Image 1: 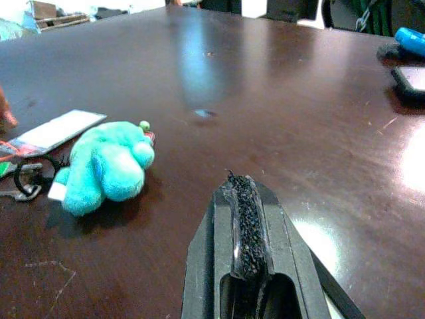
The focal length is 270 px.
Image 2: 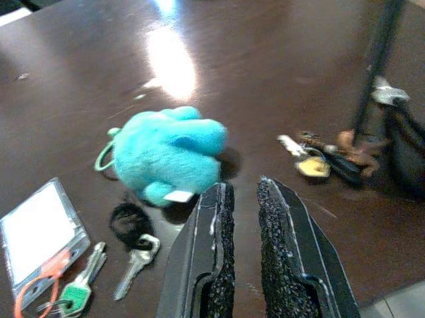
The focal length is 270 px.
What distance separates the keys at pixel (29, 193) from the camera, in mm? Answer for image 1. 238 millimeters.
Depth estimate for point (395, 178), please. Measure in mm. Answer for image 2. 184 millimeters.
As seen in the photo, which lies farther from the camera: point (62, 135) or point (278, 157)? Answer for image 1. Point (62, 135).
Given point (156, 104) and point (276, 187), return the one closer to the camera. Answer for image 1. Point (276, 187).
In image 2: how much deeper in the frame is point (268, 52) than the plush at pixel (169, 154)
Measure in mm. 116 millimeters.
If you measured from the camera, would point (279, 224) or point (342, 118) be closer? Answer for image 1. Point (279, 224).
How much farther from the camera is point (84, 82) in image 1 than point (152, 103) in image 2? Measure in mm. 148 millimeters.
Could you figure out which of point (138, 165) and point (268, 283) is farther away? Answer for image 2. Point (138, 165).
